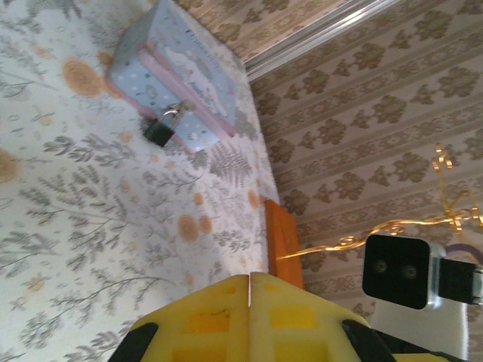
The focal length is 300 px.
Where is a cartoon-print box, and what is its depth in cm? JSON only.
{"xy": [164, 67], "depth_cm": 33.7}
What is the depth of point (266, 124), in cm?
81.0
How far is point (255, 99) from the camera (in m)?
0.834
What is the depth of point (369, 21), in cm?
70.0
